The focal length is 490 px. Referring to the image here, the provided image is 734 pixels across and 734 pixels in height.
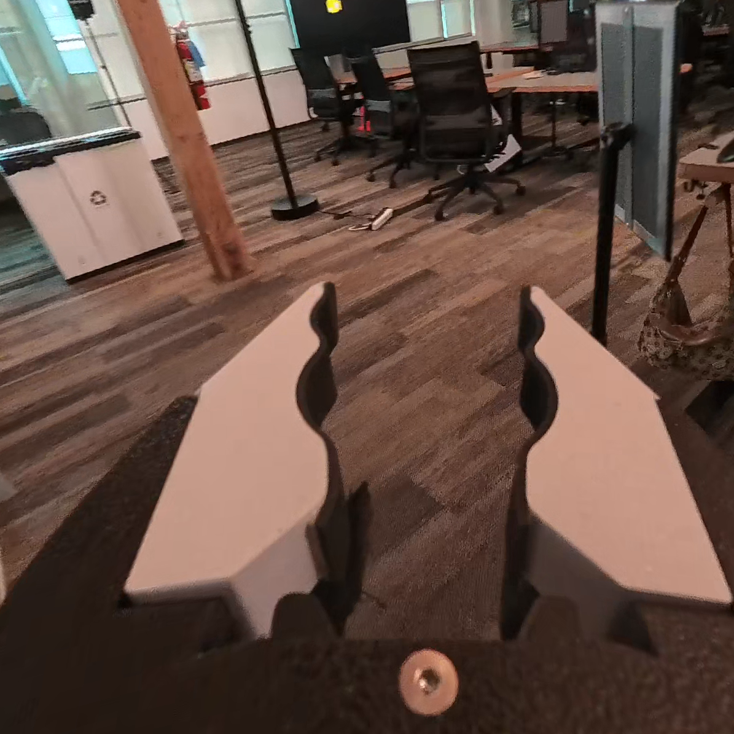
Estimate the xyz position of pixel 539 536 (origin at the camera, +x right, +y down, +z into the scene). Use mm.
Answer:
(25, 24, 69)

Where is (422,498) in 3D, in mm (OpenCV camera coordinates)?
(168, 365, 1402)

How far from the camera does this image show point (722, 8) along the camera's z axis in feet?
10.36

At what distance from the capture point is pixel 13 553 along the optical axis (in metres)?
1.58

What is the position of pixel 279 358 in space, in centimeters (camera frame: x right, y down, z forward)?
(-1.7, -0.2, 10.5)

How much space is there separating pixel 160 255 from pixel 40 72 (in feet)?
9.29

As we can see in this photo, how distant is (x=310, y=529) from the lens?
0.07m

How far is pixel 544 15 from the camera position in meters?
3.48

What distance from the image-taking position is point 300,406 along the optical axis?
94mm

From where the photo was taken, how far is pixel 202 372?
220.2 centimetres

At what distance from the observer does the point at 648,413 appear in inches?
3.31

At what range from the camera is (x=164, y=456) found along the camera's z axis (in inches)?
3.35

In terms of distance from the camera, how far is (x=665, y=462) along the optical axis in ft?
0.25
